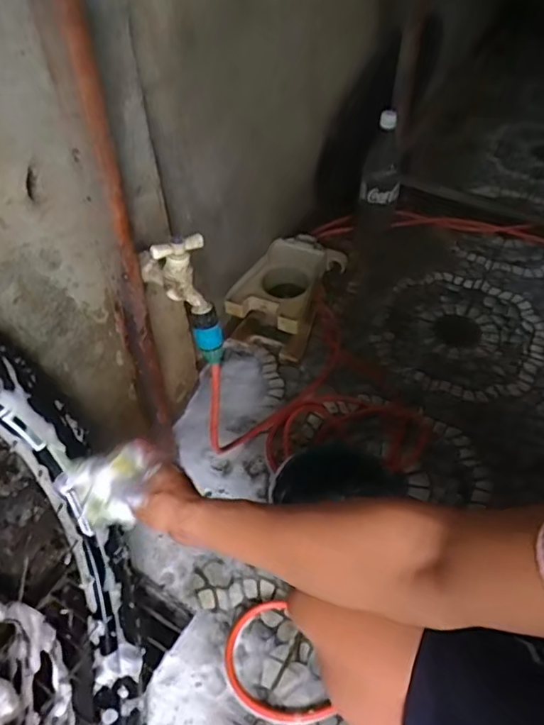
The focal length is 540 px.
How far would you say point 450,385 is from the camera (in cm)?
103.6

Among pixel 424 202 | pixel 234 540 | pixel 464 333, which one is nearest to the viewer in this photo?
pixel 234 540

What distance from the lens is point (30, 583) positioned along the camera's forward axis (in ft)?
2.747

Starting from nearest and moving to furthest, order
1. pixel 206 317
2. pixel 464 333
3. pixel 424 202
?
pixel 206 317 → pixel 464 333 → pixel 424 202

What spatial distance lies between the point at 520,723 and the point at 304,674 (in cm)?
36.3

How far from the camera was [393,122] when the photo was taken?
111.2 centimetres

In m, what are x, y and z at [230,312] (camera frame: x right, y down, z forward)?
(-0.082, -0.099, 1.069)

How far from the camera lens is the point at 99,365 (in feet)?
2.422

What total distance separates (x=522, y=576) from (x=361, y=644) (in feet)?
0.714

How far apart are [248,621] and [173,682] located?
0.123 m

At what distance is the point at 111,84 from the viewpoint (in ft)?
1.889

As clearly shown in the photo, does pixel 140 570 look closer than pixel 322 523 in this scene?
No

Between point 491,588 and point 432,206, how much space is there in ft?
4.292

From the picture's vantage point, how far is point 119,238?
573 millimetres

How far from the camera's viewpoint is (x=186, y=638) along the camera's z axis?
2.497 ft

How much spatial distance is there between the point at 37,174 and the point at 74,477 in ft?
1.097

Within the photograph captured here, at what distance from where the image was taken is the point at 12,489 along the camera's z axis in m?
0.664

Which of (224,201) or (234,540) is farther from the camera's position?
(224,201)

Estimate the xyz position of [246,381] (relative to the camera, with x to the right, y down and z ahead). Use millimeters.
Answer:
(-49, 37, 1053)

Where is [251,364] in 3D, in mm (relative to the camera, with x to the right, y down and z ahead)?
(-41, 4, 1087)

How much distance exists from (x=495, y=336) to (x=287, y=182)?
57.8 cm

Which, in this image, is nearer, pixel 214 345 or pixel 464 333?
pixel 214 345

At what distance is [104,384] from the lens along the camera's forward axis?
0.768 metres
